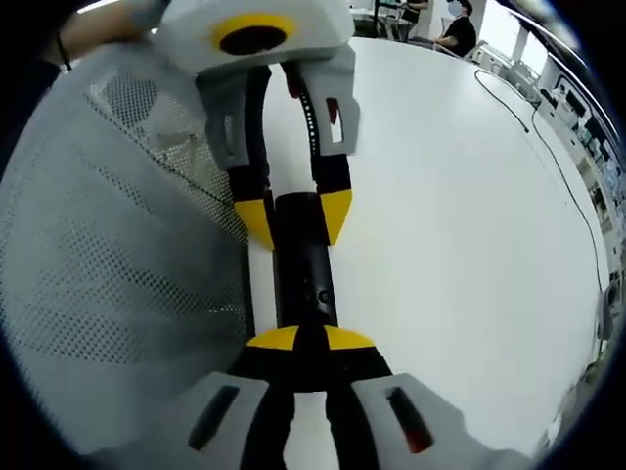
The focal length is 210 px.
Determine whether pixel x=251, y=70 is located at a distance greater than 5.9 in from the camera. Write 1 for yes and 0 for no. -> 0
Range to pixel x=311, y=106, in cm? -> It's roughly 9.6 cm from the lens.
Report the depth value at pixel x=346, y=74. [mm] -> I'd estimate 84 mm.
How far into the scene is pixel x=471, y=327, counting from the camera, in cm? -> Close to 12.3 cm.
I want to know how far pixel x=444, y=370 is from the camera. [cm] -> Its depth is about 11.2 cm.
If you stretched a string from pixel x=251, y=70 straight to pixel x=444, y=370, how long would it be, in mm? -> About 242 mm, straight-line.
